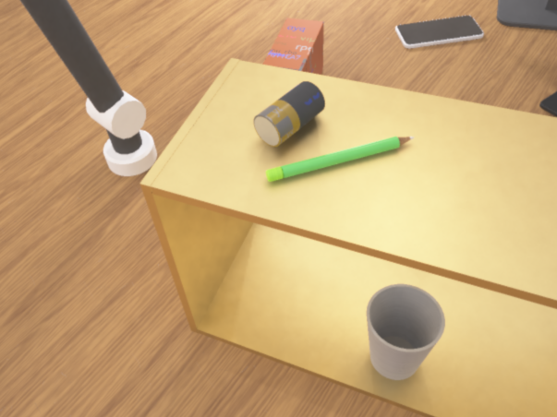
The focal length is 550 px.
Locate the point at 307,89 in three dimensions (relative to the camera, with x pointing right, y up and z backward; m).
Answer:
(0.025, 0.106, -0.492)

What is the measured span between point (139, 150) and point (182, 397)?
0.39m

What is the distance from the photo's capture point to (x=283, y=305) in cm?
68.7

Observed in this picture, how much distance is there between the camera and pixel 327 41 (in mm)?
1068

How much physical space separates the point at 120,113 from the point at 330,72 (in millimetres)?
412

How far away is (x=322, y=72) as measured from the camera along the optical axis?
3.297 ft

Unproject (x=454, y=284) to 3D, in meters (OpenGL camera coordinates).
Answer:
(0.217, -0.094, -0.697)

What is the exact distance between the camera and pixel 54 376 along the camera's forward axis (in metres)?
0.65

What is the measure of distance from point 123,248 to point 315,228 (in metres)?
0.42

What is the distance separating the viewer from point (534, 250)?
41.1cm

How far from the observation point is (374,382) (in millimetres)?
620

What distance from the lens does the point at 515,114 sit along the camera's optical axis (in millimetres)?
505

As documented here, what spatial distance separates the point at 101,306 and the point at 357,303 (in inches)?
13.02

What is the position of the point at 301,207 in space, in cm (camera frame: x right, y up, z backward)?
(1.9, 0.1, -44.7)

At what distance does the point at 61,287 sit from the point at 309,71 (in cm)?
51.0

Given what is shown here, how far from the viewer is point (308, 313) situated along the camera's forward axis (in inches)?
26.72

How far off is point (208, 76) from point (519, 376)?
2.316 feet

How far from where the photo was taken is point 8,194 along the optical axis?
845 millimetres
